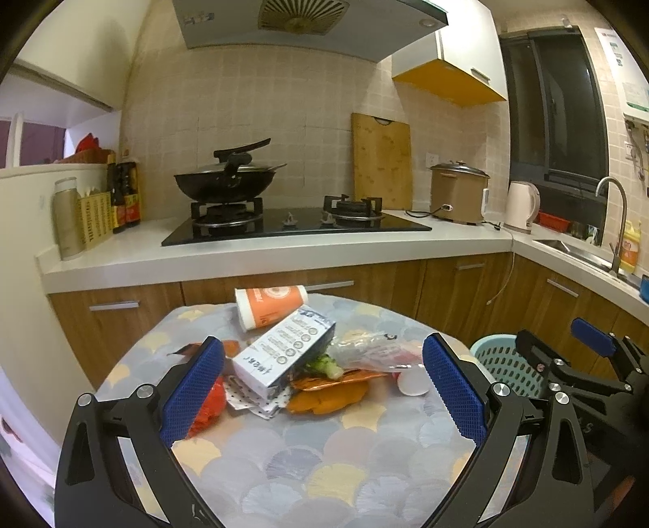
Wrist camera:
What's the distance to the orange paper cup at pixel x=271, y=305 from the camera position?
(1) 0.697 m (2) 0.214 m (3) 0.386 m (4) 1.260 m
3
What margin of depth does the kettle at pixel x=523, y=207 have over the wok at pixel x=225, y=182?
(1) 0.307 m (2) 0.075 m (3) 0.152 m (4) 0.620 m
1
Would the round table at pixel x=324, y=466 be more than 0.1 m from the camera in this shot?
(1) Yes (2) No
1
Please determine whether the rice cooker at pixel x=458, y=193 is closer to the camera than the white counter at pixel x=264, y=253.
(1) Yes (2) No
2
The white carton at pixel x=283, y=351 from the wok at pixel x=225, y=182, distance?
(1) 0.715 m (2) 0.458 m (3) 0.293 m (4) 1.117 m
2
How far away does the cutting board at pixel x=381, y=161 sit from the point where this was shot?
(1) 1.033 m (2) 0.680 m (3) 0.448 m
1
